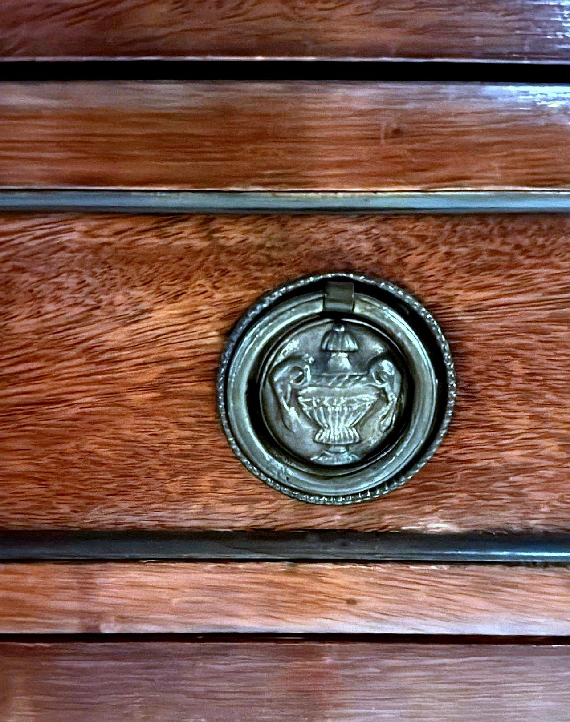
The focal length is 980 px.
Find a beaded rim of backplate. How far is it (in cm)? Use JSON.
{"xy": [385, 484], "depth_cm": 21.2}
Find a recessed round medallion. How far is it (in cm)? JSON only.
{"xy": [336, 388], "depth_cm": 20.6}
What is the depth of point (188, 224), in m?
0.205
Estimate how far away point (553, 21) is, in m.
0.199
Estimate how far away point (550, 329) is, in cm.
21.1
